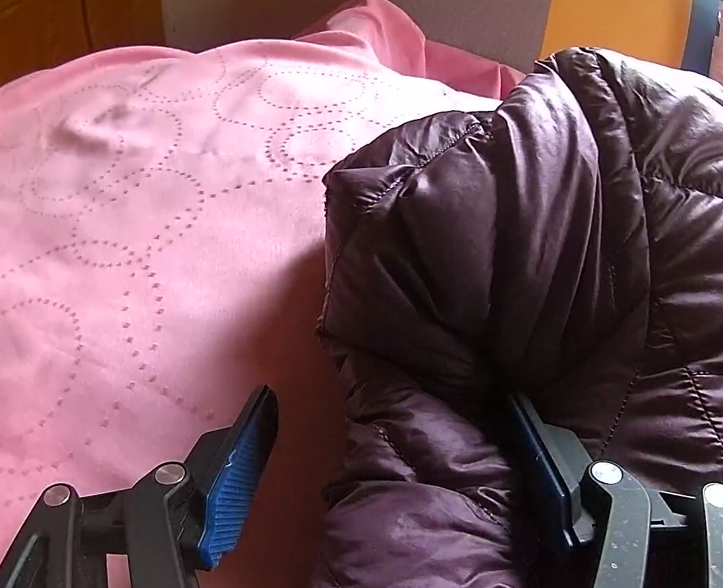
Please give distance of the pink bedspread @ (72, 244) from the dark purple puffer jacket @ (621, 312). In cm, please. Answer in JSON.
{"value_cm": 32.6}
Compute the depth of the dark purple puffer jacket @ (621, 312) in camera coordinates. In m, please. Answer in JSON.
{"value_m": 0.108}
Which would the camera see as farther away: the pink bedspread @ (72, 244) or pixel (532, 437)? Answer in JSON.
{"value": "pink bedspread @ (72, 244)"}
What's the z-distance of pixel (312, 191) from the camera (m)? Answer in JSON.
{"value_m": 0.285}
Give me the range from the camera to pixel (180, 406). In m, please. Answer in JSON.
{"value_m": 0.180}
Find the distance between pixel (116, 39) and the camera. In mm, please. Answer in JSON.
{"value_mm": 924}
